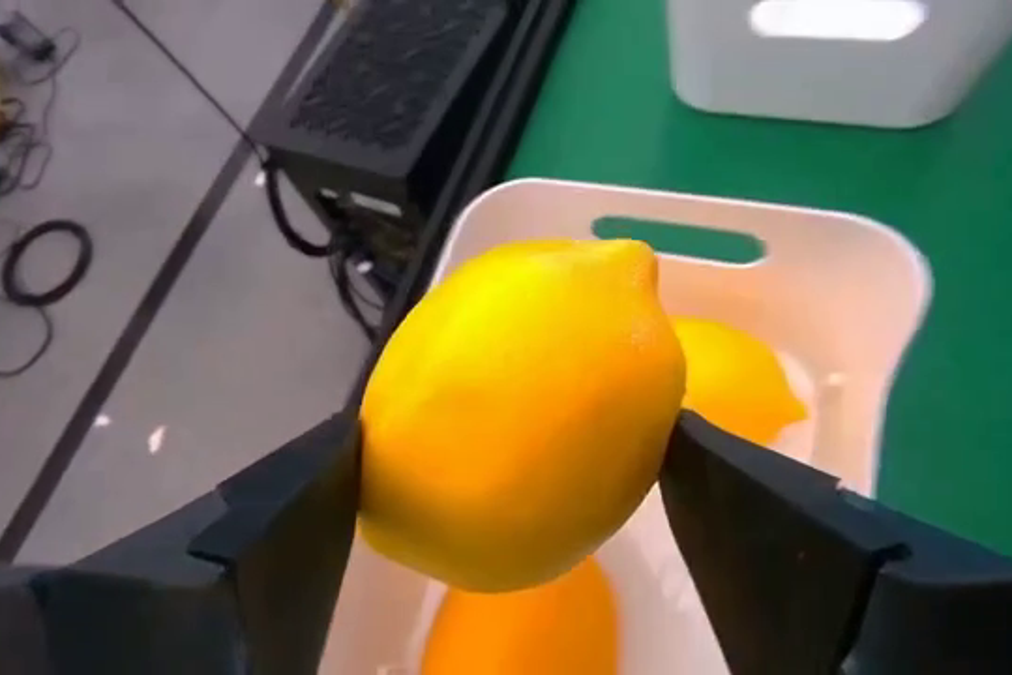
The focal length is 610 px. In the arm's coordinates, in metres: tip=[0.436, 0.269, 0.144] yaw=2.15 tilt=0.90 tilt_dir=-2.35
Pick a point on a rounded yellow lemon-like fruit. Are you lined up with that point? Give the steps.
Rounded yellow lemon-like fruit: pixel (521, 407)
Spot straight below the gripper: (512, 449)
Gap right in the image ≈ 0.006 m
Gap up in the image ≈ -0.003 m
Image right, in the arm's axes = (cos(yaw), sin(yaw)) = (cos(2.15), sin(2.15)) = (-0.547, 0.837)
Image up, in the arm's axes = (-sin(yaw), cos(yaw)) = (-0.837, -0.547)
Move = gap right * image right + gap up * image up = 0.006 * (-0.547, 0.837) + (-0.003) * (-0.837, -0.547) = (-0.001, 0.007) m
Target = tip + move = (0.436, 0.269) + (-0.001, 0.007) = (0.435, 0.276) m
Length of the move = sqrt((-0.001)^2 + 0.007^2) = 0.007 m
Lined up (within 0.02 m)? 0.007 < 0.02, so yes
